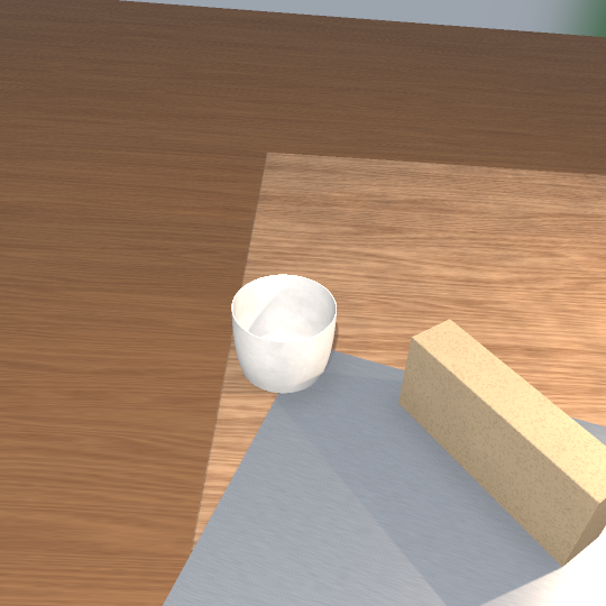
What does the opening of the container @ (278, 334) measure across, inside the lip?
12.1cm
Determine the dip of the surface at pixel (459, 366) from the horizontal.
0°
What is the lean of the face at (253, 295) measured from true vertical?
1°
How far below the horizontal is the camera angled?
40°
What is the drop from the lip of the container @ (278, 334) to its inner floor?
9.0cm
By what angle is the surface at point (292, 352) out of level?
89°
